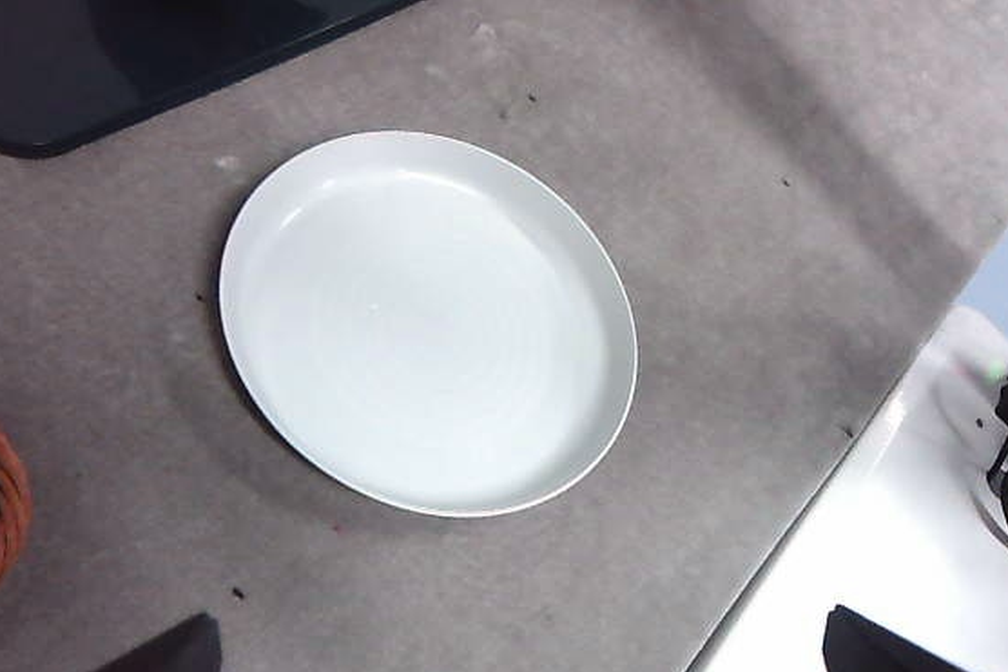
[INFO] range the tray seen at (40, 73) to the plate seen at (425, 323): 18.7 cm
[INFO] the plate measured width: 18.8 cm
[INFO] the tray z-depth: 34.3 cm
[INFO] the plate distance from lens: 37.1 cm
